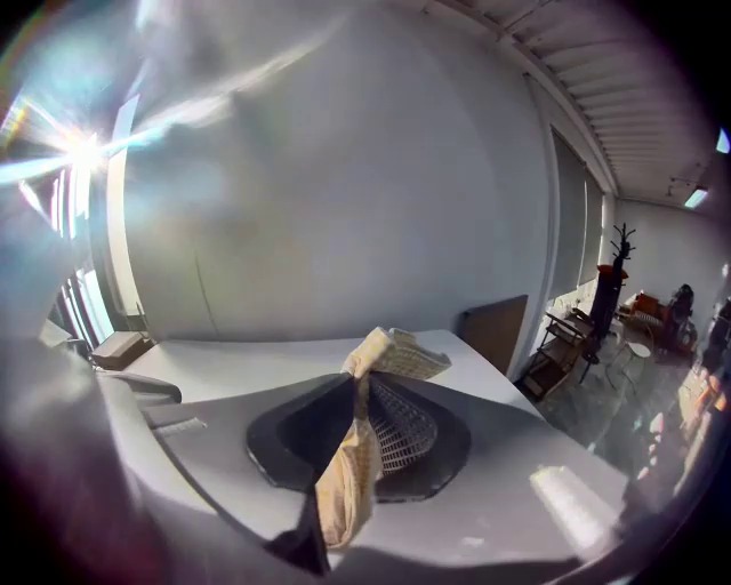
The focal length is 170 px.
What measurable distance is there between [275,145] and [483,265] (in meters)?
0.975

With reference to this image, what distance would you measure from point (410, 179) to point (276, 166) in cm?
45.8

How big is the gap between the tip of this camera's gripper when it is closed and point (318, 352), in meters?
0.423

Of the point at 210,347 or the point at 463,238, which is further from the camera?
the point at 463,238

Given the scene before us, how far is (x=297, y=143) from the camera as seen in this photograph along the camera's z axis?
0.440 meters

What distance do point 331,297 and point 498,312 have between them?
2.910ft

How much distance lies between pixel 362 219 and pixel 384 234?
9.2cm

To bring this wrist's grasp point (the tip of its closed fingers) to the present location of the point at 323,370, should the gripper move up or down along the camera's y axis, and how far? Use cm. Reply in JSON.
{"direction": "down", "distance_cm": 15.8}

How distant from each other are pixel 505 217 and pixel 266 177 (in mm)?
1047

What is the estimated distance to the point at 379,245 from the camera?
23.38 inches

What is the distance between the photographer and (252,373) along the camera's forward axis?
0.388 meters

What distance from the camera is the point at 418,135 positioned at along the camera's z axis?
505mm

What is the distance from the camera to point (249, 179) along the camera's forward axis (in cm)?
44.2

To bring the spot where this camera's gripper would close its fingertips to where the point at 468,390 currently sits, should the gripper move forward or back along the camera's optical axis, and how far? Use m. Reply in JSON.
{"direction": "forward", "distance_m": 0.203}

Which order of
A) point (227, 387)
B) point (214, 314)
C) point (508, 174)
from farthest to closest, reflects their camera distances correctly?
point (508, 174) → point (214, 314) → point (227, 387)

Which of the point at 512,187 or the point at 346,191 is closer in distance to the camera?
the point at 346,191

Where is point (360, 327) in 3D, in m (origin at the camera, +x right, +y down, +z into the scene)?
(-0.015, 0.154, 0.662)

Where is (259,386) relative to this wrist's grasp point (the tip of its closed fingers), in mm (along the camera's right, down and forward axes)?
(-245, 186, 239)

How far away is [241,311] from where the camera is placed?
1.800 feet

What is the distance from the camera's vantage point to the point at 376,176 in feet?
1.723

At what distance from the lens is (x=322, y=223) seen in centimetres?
53.4

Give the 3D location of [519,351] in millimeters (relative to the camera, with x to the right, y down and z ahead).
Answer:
(1220, 500, 1042)

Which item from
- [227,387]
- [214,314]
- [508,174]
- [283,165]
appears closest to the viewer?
[227,387]

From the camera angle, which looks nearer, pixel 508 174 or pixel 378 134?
pixel 378 134

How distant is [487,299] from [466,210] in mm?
471

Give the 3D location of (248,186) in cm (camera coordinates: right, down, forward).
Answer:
(-37.4, -32.7, 44.8)

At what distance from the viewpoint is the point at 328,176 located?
495 millimetres
